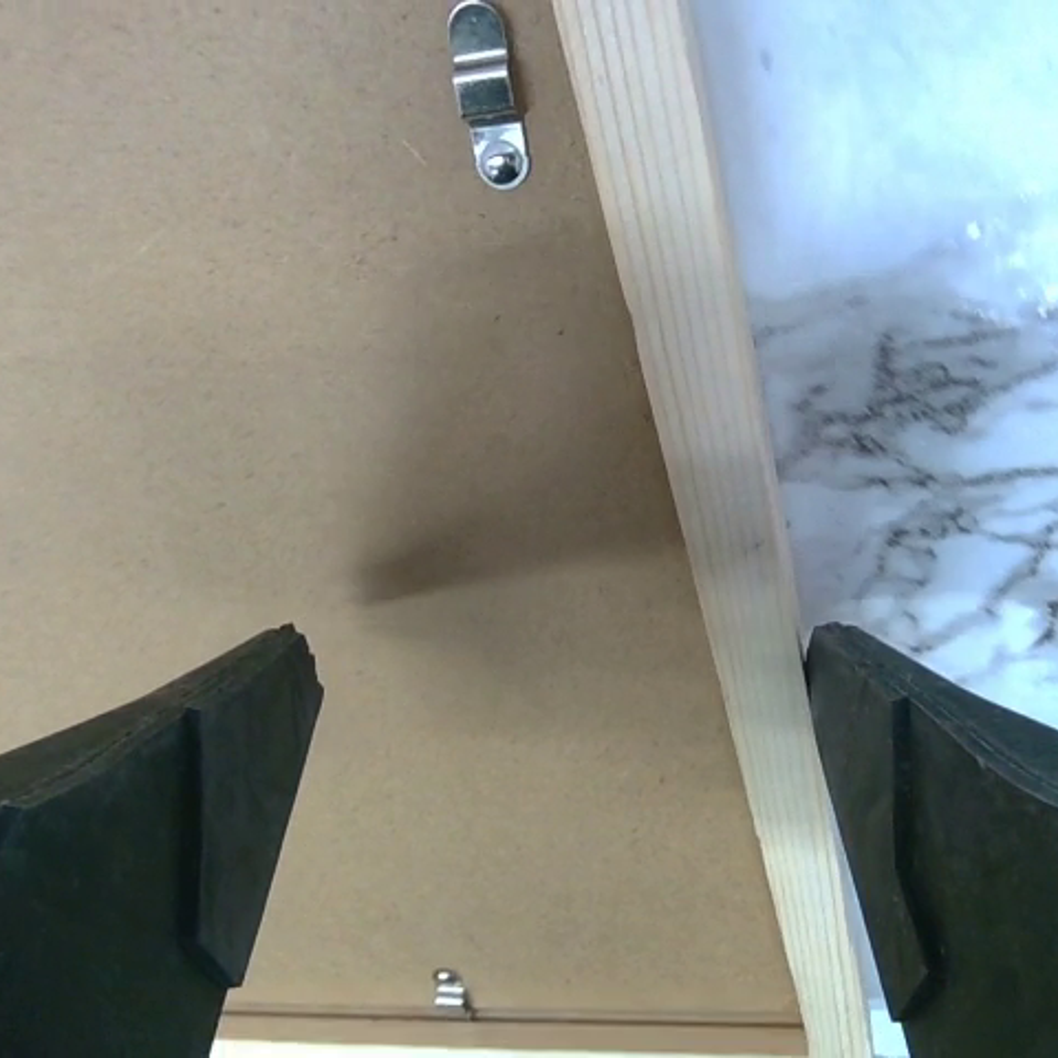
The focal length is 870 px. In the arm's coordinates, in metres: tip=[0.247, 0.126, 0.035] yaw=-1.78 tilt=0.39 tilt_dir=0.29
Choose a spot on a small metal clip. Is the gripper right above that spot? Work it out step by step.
Small metal clip: pixel (479, 38)
Going straight down, the gripper lands at: (577, 597)
Gap right in the image: about -0.012 m
Gap up in the image: about 0.091 m
Image right, in the arm's axes = (cos(yaw), sin(yaw)) = (cos(-1.78), sin(-1.78)) = (-0.208, -0.978)
Image up, in the arm's axes = (-sin(yaw), cos(yaw)) = (0.978, -0.208)
Move = gap right * image right + gap up * image up = -0.012 * (-0.208, -0.978) + 0.091 * (0.978, -0.208) = (0.091, -0.007) m
Target = tip + move = (0.247, 0.126) + (0.091, -0.007) = (0.338, 0.119) m
Distance to move = sqrt(0.091^2 + (-0.007)^2) = 0.091 m
Lined up (within 0.02 m)? 0.091 >= 0.02, so no
